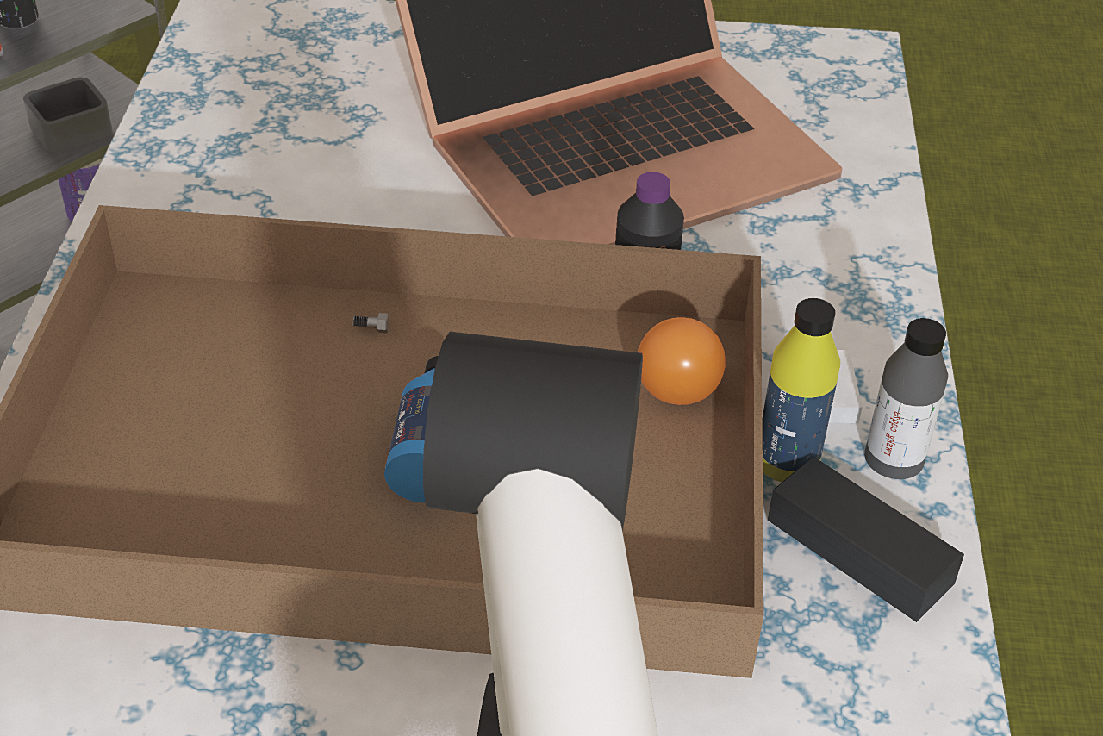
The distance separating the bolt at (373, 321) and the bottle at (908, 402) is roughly 0.48 metres.
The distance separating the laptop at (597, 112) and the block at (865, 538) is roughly 0.64 metres.
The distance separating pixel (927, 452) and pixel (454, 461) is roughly 0.83 metres.
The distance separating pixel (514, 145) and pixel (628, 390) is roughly 1.07 metres.
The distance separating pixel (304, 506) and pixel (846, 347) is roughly 0.51 metres.
